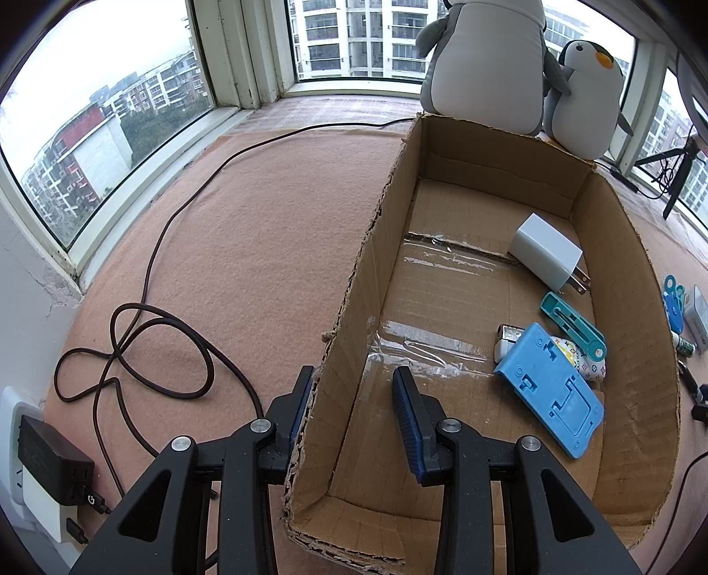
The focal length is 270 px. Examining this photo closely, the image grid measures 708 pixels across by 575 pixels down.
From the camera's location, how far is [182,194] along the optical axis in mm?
241

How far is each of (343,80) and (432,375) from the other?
20.24 inches

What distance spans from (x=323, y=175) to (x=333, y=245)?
9.3 cm

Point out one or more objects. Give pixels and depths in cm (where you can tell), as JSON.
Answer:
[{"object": "white charger", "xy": [544, 256], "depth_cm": 13.9}, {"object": "teal cutter", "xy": [573, 325], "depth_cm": 12.7}, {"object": "black plug", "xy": [53, 460]}, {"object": "blue plastic stand", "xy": [549, 389], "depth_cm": 10.7}, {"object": "cardboard box", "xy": [349, 301], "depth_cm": 8.8}, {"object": "dark cable", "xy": [156, 321]}]

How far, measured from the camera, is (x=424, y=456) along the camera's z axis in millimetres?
68

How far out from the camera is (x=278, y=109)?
1.189ft

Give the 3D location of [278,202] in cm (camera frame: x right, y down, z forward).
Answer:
(-6.5, -8.3, 21.3)

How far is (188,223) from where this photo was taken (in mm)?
212

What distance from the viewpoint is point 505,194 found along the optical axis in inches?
7.86

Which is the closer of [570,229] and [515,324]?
[515,324]

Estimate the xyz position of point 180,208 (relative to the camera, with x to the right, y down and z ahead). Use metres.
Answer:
(-0.174, -0.092, 0.220)

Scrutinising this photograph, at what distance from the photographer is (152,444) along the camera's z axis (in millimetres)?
115

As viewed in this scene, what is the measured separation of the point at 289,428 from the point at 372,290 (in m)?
0.067

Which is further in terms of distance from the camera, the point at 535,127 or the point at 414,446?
the point at 535,127

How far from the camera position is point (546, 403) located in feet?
0.342

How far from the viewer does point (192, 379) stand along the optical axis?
5.42 inches

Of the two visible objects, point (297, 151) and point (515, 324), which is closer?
point (515, 324)

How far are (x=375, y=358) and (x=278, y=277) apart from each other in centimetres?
8.3
